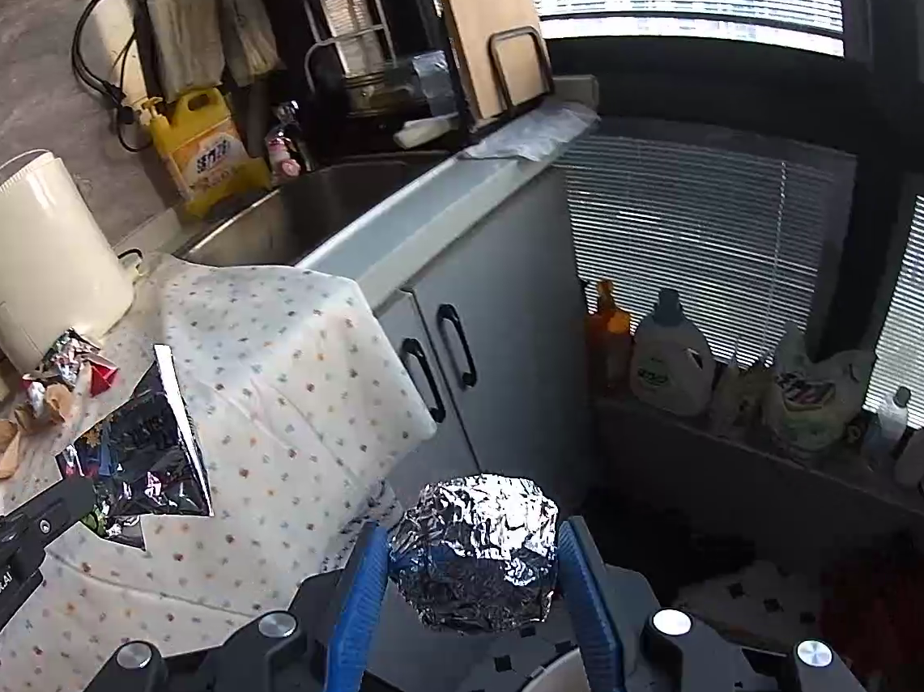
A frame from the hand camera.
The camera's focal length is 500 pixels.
Query: Using a camera frame where z increases straight out from the lens, is the z value of the crumpled foil ball located at (479, 553) smaller than that of the low ledge located at (687, 451)?
Result: Yes
Query: For the low ledge located at (687, 451) to have a smaller x coordinate than the crumpled foil ball located at (479, 553), which way must the x-axis increase across the image: left or right?
Result: Left
Query: Does the crumpled foil ball located at (479, 553) miss out on being the more distant of it and the low ledge located at (687, 451) from the lens?
Result: Yes
Query: From the camera's view, would pushing the crumpled foil ball located at (479, 553) on its right side make it slide toward the low ledge located at (687, 451)?
Result: No
